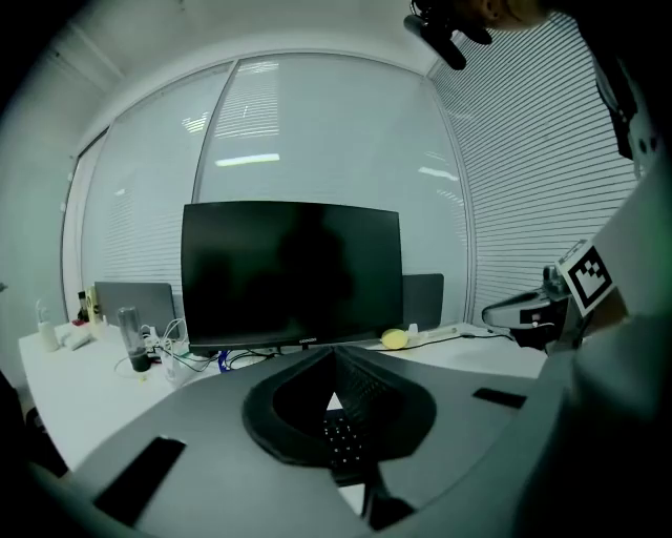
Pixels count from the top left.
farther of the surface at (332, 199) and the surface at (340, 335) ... The surface at (332, 199).
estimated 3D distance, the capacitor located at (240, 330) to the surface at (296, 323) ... Capacitor not found.
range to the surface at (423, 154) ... 62.6 centimetres.
